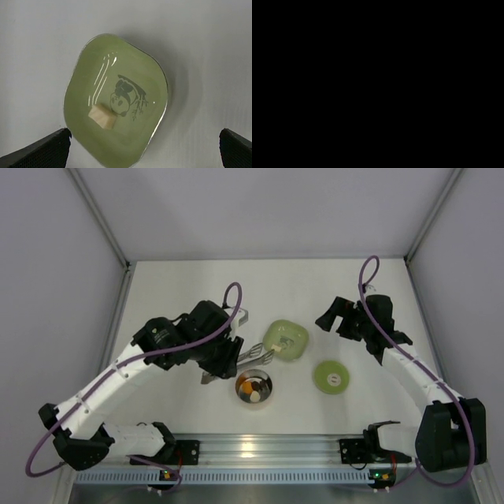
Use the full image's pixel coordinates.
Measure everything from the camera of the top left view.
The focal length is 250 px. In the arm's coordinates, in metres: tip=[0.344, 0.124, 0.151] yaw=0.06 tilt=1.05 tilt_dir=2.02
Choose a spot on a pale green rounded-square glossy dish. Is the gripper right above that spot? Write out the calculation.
Pale green rounded-square glossy dish: pixel (88, 79)
Where the gripper would land: (214, 124)
Gap right in the image ≈ -0.165 m
Gap up in the image ≈ 0.055 m
Image right, in the arm's axes = (cos(yaw), sin(yaw)) = (cos(0.06), sin(0.06)) = (0.998, 0.060)
Image up, in the arm's axes = (-sin(yaw), cos(yaw)) = (-0.060, 0.998)
Move = gap right × image right + gap up × image up = -0.165 × (0.998, 0.060) + 0.055 × (-0.060, 0.998) = (-0.168, 0.045) m
Goal = tip + move = (0.344, 0.124) + (-0.168, 0.045) = (0.176, 0.169) m
Length of the move = √((-0.168)² + 0.045²) = 0.174 m
Lined up (within 0.02 m)? 0.174 ≥ 0.02, so no
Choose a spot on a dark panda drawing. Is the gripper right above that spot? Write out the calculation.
Dark panda drawing: pixel (124, 97)
Where the gripper would land: (214, 124)
Gap right in the image ≈ -0.114 m
Gap up in the image ≈ 0.031 m
Image right, in the arm's axes = (cos(yaw), sin(yaw)) = (cos(0.06), sin(0.06)) = (0.998, 0.060)
Image up, in the arm's axes = (-sin(yaw), cos(yaw)) = (-0.060, 0.998)
Move = gap right × image right + gap up × image up = -0.114 × (0.998, 0.060) + 0.031 × (-0.060, 0.998) = (-0.116, 0.024) m
Goal = tip + move = (0.344, 0.124) + (-0.116, 0.024) = (0.228, 0.148) m
Length of the move = √((-0.116)² + 0.024²) = 0.118 m
Lined up (within 0.02 m)? 0.118 ≥ 0.02, so no
